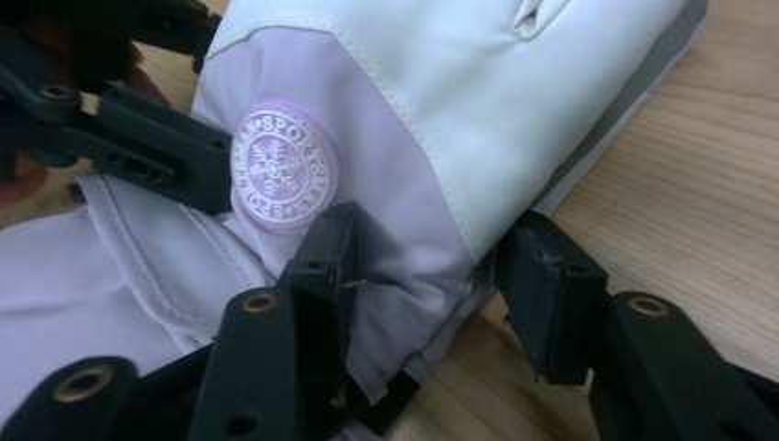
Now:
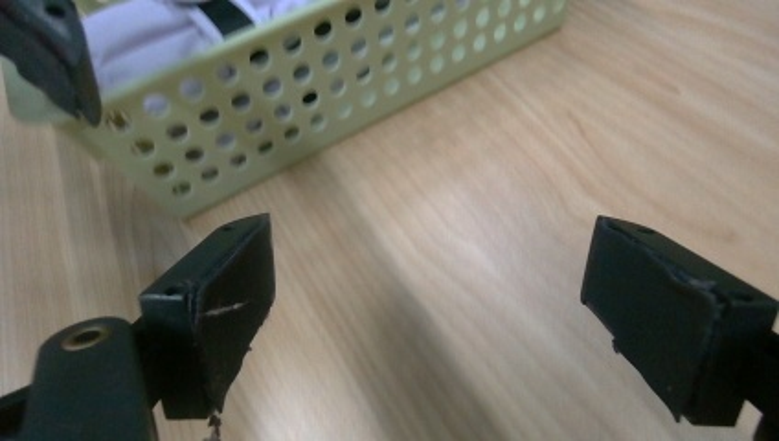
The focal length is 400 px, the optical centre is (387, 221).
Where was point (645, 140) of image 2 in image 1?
out of view
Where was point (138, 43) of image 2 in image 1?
out of view
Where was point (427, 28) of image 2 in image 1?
out of view
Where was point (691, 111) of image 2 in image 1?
out of view
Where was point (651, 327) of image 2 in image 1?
on the gripper
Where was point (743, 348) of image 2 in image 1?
on the gripper
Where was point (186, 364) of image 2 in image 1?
on the gripper
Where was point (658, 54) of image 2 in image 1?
out of view
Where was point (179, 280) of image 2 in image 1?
on the gripper
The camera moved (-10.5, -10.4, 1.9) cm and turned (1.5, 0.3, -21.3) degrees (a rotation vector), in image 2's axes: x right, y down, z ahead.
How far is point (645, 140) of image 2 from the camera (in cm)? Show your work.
Same point in image 1: out of view, so can't triangulate
Estimated depth ~ 20.6 cm
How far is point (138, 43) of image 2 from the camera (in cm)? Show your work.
Same point in image 1: out of view, so can't triangulate
Estimated depth ~ 17.8 cm
